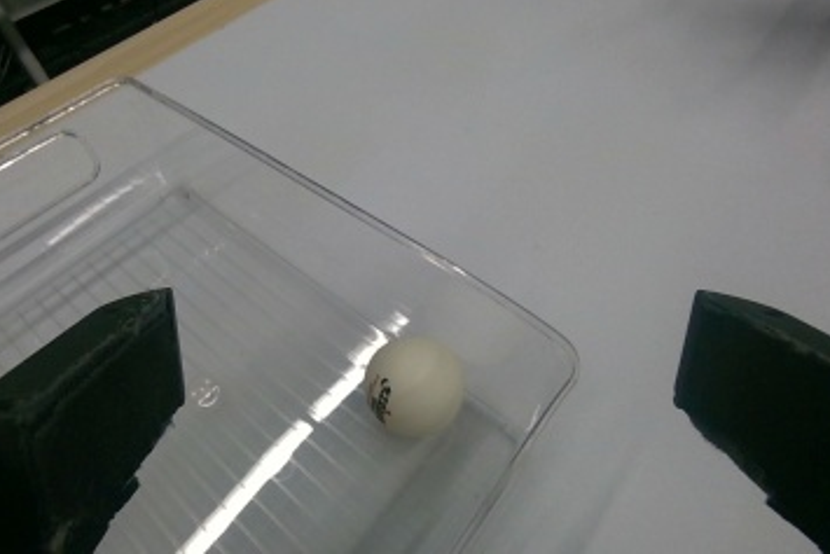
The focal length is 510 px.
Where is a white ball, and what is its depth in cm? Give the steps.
Pixel: (412, 382)
Edges: (365, 386), (464, 386)
Size in the image = 464 - 365 = 99 px
Physical size: about 3.8 cm
Distance = focal length * physical size / size in the image = 510 * 3.8 / 99 = 19.6 cm
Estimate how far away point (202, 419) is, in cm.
23.0
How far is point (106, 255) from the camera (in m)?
0.291
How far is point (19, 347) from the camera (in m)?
0.258
